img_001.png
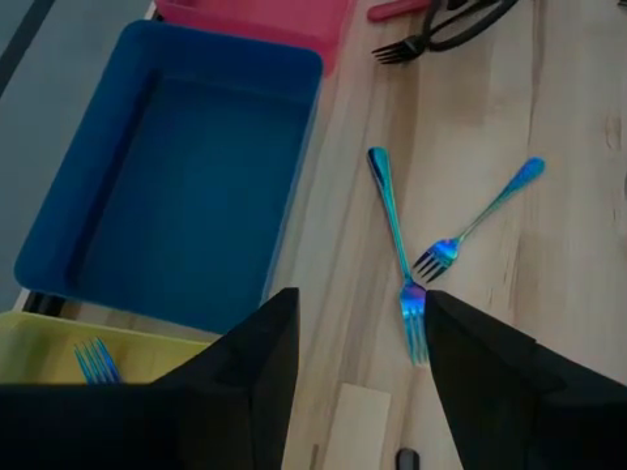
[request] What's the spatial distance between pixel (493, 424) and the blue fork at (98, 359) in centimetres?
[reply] Around 35.8 centimetres.
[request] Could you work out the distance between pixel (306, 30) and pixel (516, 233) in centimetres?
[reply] Around 30.6 centimetres.
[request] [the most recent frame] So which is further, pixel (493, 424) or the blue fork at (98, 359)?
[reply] The blue fork at (98, 359).
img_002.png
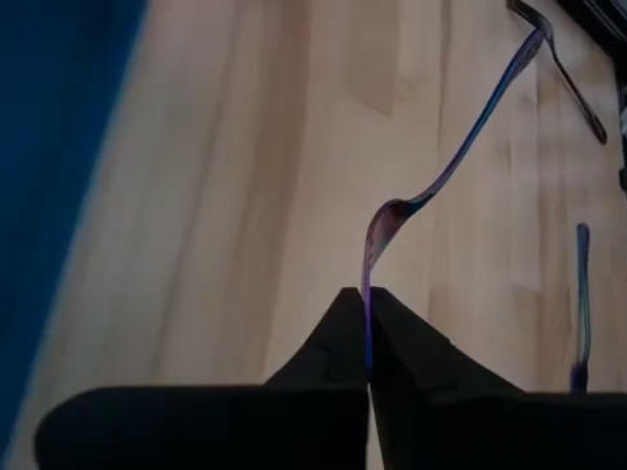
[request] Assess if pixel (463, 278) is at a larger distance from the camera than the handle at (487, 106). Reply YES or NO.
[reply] NO.
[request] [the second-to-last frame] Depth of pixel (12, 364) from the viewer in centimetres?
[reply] Around 33.2 centimetres.
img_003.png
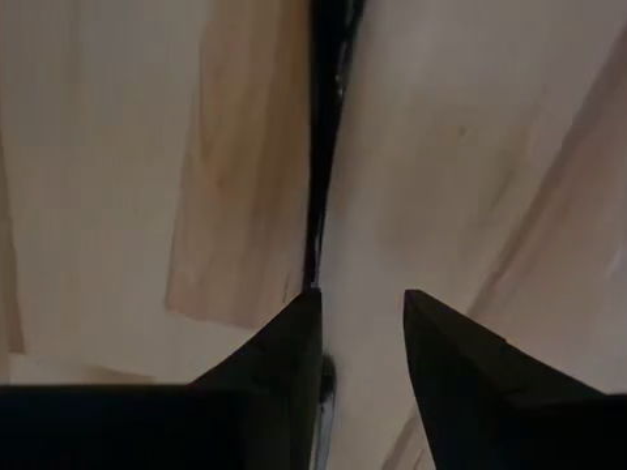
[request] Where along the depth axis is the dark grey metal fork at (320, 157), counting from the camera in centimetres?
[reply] Around 11.2 centimetres.
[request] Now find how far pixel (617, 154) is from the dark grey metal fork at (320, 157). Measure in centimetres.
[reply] Around 8.1 centimetres.
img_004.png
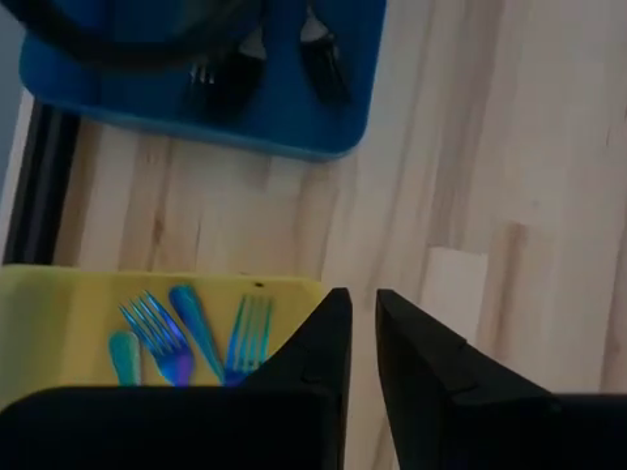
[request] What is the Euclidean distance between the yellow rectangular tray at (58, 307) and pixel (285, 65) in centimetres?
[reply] Around 22.1 centimetres.
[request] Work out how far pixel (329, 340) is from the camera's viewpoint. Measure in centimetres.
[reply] Around 7.5 centimetres.
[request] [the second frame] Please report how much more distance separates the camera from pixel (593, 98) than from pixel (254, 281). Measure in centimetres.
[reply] Around 27.7 centimetres.
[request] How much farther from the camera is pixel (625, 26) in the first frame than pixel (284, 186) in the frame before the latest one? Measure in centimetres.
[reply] 33.5 centimetres.
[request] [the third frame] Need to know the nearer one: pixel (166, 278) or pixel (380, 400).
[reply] Pixel (166, 278).
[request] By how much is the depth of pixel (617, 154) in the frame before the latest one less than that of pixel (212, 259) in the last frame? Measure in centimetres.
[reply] 17.8 centimetres.
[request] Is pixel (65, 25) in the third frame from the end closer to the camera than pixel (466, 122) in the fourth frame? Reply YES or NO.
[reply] YES.
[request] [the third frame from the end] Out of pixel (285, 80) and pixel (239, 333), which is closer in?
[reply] Pixel (239, 333).
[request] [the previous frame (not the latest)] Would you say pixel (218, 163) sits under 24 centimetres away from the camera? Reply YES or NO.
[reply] YES.
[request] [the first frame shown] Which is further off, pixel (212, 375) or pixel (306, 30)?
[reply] Pixel (306, 30).
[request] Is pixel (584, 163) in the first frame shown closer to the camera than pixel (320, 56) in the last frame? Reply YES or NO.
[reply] NO.
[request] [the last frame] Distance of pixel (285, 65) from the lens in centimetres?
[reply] Around 29.3 centimetres.
